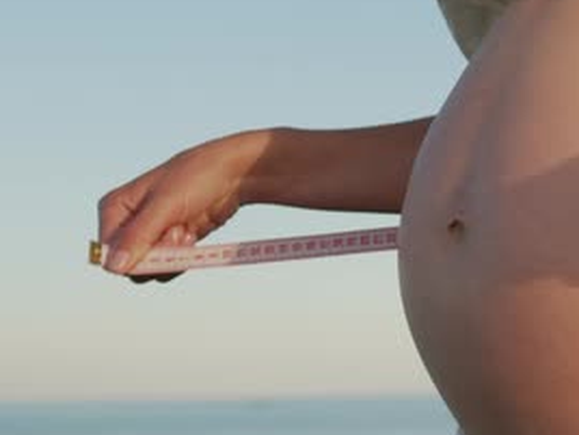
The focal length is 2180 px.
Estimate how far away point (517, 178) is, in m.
1.121
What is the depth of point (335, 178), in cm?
138.7
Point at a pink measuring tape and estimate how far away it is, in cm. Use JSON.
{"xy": [256, 252], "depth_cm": 134.3}
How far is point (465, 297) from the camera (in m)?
1.133
